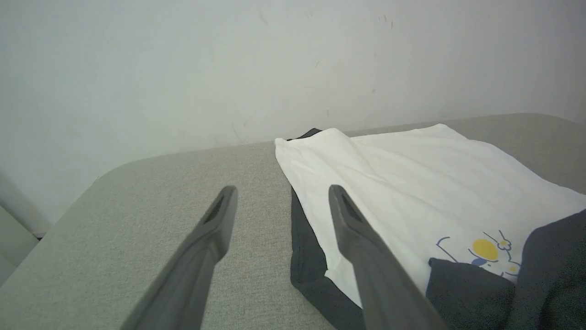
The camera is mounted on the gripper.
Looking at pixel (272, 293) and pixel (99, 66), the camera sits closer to pixel (272, 293).
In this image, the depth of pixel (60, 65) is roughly 49.0 cm.
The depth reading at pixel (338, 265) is 21.9 cm.
